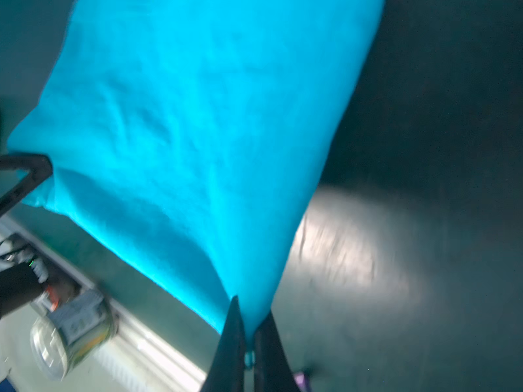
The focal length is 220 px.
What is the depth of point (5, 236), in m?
0.424
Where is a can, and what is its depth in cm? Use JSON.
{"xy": [72, 330], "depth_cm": 25.3}
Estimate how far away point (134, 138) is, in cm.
16.3
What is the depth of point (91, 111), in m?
0.170
